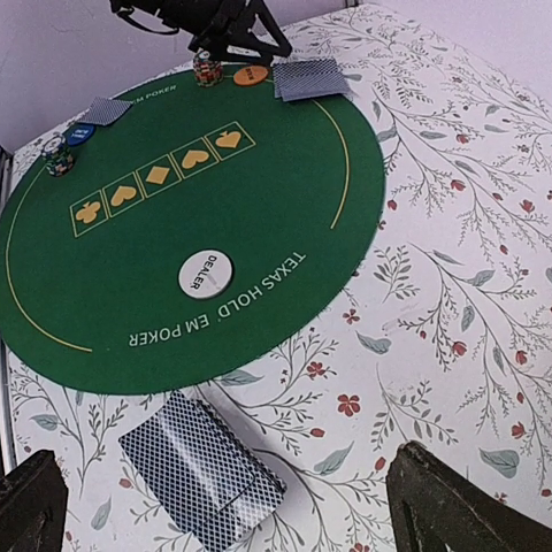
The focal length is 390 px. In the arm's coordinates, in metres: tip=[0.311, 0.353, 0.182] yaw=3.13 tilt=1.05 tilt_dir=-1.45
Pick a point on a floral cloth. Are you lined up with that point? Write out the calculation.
Floral cloth: pixel (447, 347)
Spot straight below the gripper: (286, 490)
Error right in the picture ≈ 0.128 m
Error up in the picture ≈ 0.083 m
Picture right, in the arm's axes = (cos(yaw), sin(yaw)) = (cos(3.13), sin(3.13)) = (-1.000, 0.012)
Picture up, in the arm's axes = (-sin(yaw), cos(yaw)) = (-0.012, -1.000)
Move = error right · picture right + error up · picture up = 0.128 · (-1.000, 0.012) + 0.083 · (-0.012, -1.000) = (-0.129, -0.081) m
New position = tip + move = (0.311, 0.353) + (-0.129, -0.081) = (0.182, 0.272) m
Length of the move = √((-0.129)² + (-0.081)²) = 0.152 m
Lined up (within 0.02 m)? 0.152 ≥ 0.02, so no
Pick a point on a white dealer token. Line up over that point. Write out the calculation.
White dealer token: pixel (205, 275)
Spot straight below the gripper: (286, 490)
Error right in the picture ≈ -0.055 m
Error up in the picture ≈ 0.178 m
Picture right, in the arm's axes = (cos(yaw), sin(yaw)) = (cos(3.13), sin(3.13)) = (-1.000, 0.012)
Picture up, in the arm's axes = (-sin(yaw), cos(yaw)) = (-0.012, -1.000)
Move = error right · picture right + error up · picture up = -0.055 · (-1.000, 0.012) + 0.178 · (-0.012, -1.000) = (0.053, -0.179) m
New position = tip + move = (0.311, 0.353) + (0.053, -0.179) = (0.364, 0.174) m
Length of the move = √(0.053² + (-0.179)²) = 0.187 m
Lined up before the move (within 0.02 m)? 0.187 ≥ 0.02, so no
